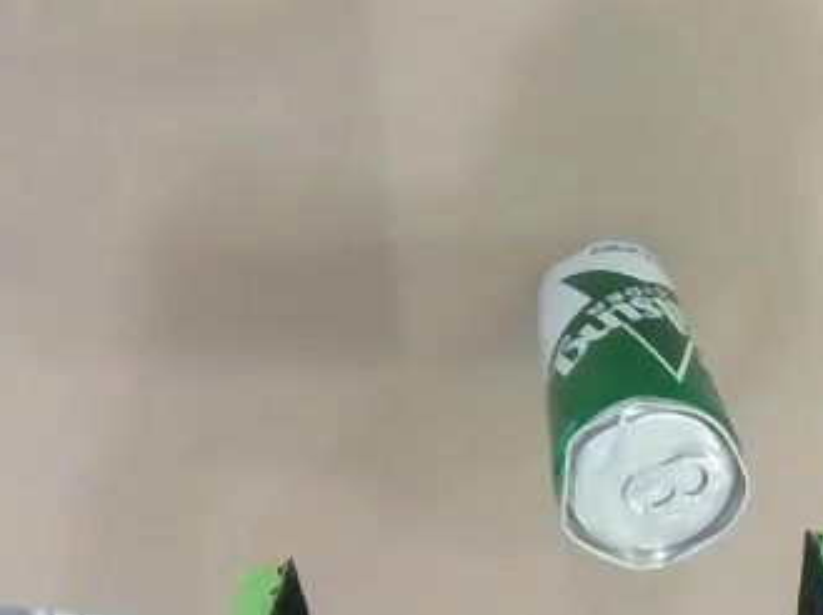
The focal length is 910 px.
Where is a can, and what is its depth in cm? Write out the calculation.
Location: (651, 478)
Opposite edges: (550, 419), (714, 388)
Apparent size = sqrt((714 - 550)**2 + (419 - 388)**2) = 167 px
Physical size ~ 4.5 cm
Depth = focal length * physical size / apparent size = 910 * 4.5 / 167 = 24.5 cm
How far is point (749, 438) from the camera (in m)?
0.372
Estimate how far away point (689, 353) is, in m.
0.252
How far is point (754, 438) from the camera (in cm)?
37.2
